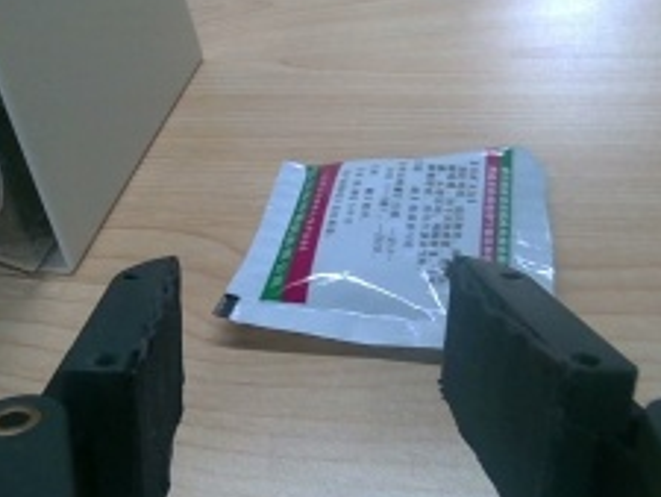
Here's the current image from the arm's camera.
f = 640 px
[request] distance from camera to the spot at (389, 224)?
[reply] Roughly 18.4 cm.
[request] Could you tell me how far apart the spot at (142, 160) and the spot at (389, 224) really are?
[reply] My estimate is 10.6 cm.
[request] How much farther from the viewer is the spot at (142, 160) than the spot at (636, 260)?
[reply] Just about 5.9 cm.
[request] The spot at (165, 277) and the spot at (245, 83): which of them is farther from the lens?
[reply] I'd go with the spot at (245, 83).
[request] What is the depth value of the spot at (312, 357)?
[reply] That's 17.1 cm.
